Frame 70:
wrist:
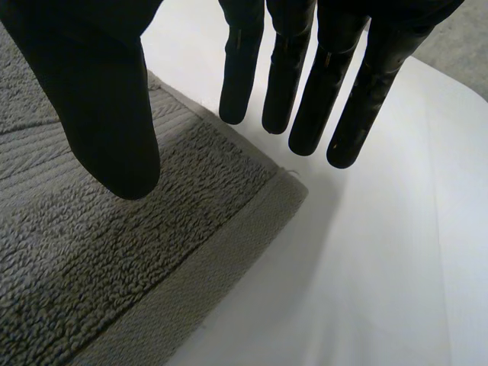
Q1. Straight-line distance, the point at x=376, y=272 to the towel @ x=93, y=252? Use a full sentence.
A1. The distance from the point at x=376, y=272 to the towel @ x=93, y=252 is 12.8 centimetres.

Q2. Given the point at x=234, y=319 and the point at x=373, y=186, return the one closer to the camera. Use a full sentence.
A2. Between the point at x=373, y=186 and the point at x=234, y=319, the nearer to the camera turns out to be the point at x=234, y=319.

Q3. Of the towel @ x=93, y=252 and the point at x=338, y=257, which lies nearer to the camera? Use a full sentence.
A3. Comparing the towel @ x=93, y=252 with the point at x=338, y=257, the nearer to the camera is the towel @ x=93, y=252.

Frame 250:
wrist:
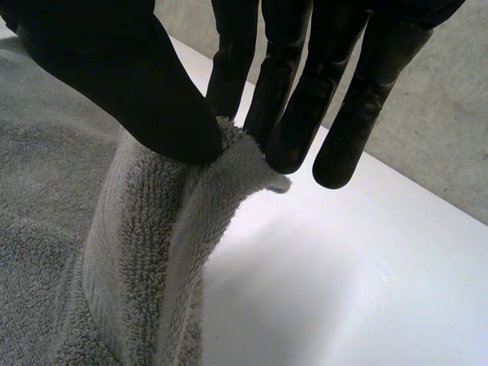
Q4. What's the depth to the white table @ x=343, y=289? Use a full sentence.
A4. The depth of the white table @ x=343, y=289 is 31.4 centimetres.

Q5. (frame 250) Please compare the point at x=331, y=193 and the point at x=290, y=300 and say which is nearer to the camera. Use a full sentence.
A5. Between the point at x=290, y=300 and the point at x=331, y=193, the nearer to the camera turns out to be the point at x=290, y=300.

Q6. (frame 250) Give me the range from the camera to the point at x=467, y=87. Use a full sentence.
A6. Along the camera's viewing axis, the point at x=467, y=87 is 51.5 centimetres out.

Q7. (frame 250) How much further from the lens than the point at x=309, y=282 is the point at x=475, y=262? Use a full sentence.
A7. The extra depth of the point at x=475, y=262 over the point at x=309, y=282 is 11.8 centimetres.

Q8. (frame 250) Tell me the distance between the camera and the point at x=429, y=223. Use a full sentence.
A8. From where the picture was taken, the point at x=429, y=223 is about 47.9 centimetres away.

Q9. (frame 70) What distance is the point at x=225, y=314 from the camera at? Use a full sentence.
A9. As far as I can tell, the point at x=225, y=314 is 10.9 centimetres from the camera.

